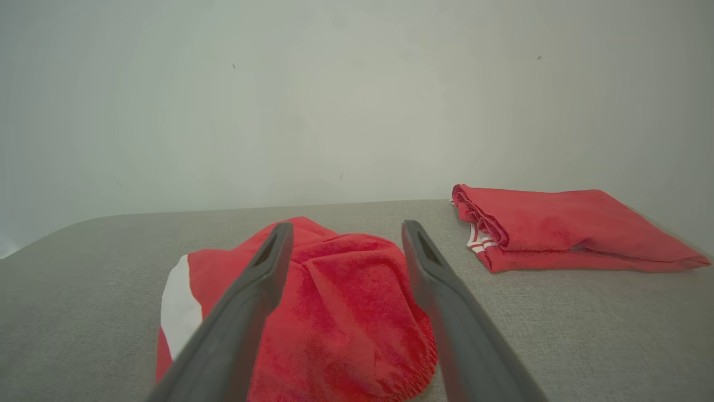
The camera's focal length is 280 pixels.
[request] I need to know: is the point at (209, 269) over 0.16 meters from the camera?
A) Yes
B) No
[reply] A
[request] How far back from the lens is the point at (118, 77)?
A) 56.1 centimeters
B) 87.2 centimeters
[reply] A
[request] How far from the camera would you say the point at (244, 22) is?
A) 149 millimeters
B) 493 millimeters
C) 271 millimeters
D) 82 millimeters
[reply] B
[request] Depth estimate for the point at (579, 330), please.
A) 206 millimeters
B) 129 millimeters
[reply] A
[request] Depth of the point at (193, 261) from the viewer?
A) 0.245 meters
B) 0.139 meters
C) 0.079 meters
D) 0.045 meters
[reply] A
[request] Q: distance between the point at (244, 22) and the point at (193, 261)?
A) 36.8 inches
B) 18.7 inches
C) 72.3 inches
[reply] B
